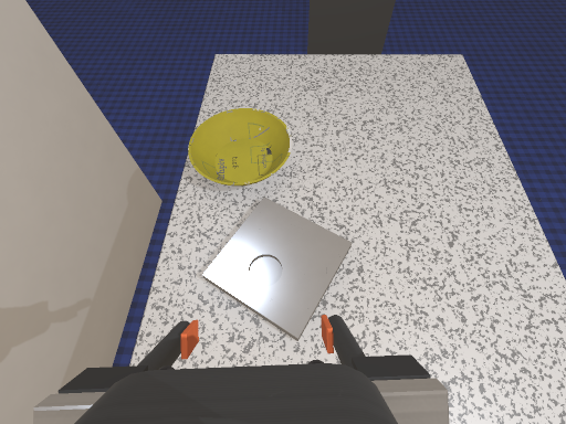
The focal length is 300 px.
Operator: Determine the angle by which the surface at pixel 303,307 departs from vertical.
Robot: About 90 deg.
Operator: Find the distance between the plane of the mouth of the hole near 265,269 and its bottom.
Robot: About 0.8 centimeters.
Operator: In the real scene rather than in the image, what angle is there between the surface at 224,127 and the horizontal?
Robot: About 52 deg.
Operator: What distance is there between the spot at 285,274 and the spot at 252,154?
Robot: About 21.2 centimeters.
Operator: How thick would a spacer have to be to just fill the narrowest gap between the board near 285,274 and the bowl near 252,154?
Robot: About 2.2 centimeters.
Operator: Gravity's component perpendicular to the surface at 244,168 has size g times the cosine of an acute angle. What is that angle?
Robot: About 0 deg.
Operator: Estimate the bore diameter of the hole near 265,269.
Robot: About 4.1 centimeters.
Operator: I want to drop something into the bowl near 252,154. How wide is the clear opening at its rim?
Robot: About 14.7 centimeters.
